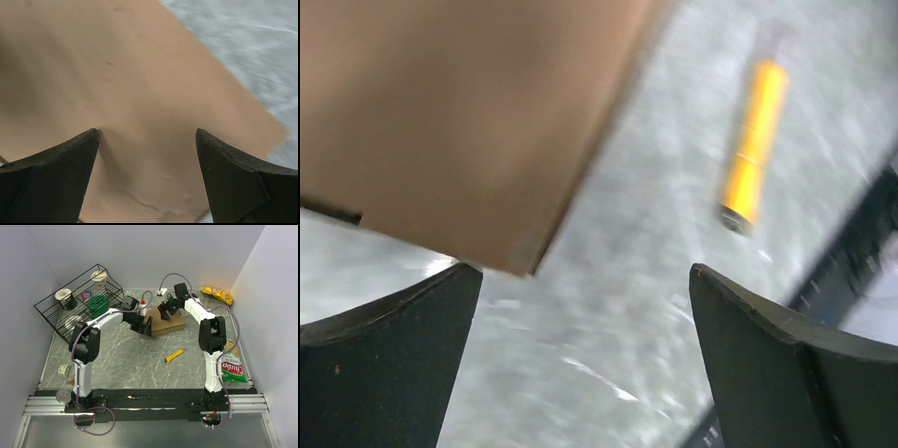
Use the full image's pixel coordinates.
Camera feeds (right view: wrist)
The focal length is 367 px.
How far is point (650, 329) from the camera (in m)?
0.286
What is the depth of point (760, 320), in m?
0.087
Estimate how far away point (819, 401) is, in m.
0.062
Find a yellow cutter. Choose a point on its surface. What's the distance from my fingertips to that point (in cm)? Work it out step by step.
Where the fingertips would meet: pixel (583, 270), depth: about 14.9 cm
Yellow cutter: pixel (753, 140), depth: about 27.0 cm
Forward = object depth - fingertip depth = 27.0 - 14.9 = 12.1 cm
Right of the fingertips: about 12.1 cm
Down from the fingertips: about -8.1 cm
Total distance = sqrt(forward^2 + right^2 + down^2) = sqrt(12.1^2 + 12.1^2 + (-8.1)^2) = 18.9 cm
